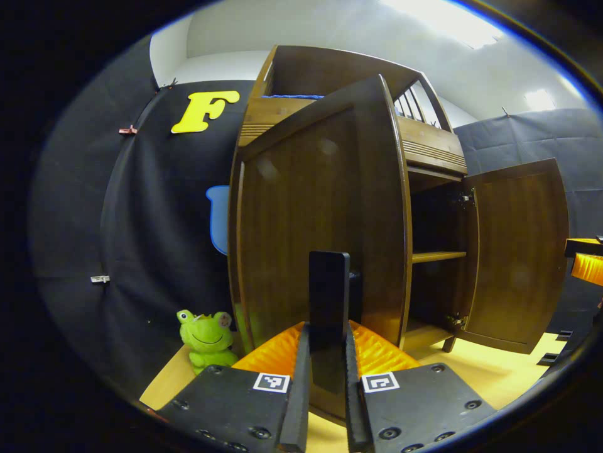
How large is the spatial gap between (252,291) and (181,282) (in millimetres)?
588

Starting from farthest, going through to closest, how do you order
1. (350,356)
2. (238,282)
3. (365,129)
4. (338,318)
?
(238,282) → (365,129) → (338,318) → (350,356)

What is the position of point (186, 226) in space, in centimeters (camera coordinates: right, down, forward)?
(-46.2, -0.3, 71.4)

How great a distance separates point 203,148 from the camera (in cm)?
73.9

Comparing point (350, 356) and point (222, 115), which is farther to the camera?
point (222, 115)

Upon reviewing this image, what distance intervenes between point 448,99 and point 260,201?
10.023 ft

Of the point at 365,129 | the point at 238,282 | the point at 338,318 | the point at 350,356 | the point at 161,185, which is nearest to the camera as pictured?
the point at 350,356

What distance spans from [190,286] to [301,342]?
30.65 inches

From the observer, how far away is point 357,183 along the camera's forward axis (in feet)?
0.50

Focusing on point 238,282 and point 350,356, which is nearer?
point 350,356

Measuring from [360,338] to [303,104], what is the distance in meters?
0.46

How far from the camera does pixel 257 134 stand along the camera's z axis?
337 millimetres

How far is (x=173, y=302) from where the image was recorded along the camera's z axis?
26.25 inches

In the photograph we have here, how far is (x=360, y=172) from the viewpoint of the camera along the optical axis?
0.15 m

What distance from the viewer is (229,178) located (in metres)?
0.77

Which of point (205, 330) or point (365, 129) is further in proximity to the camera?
point (205, 330)

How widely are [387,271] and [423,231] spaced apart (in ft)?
1.85

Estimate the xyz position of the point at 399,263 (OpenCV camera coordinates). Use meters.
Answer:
(0.066, 0.028, 0.122)

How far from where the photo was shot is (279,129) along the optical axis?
244 mm

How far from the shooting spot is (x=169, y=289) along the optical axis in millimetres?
668

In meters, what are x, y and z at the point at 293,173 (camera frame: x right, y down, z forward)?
(-0.011, -0.068, 0.223)

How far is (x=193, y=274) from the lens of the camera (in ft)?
2.33

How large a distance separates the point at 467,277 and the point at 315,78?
0.97 m
